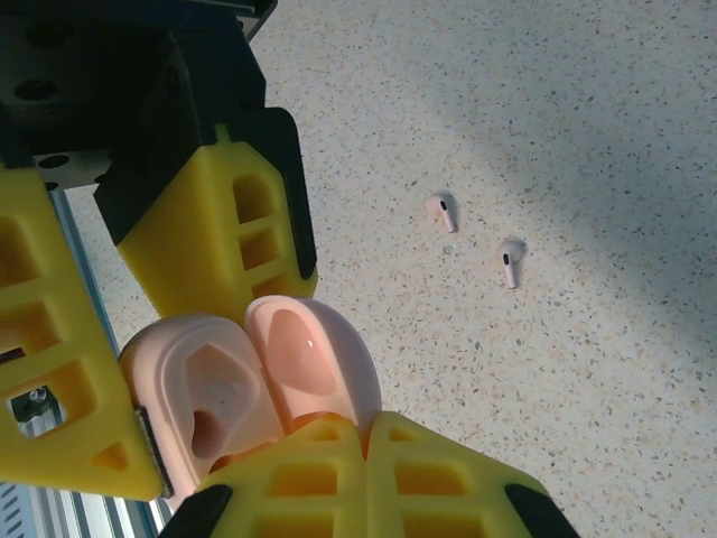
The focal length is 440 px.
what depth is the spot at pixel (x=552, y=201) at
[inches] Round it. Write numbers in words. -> Twelve inches.
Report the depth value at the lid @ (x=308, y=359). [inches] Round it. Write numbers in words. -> Three inches.
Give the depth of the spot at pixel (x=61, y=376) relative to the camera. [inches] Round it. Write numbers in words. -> Three inches.
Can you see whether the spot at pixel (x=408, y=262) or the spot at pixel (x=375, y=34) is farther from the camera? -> The spot at pixel (x=375, y=34).
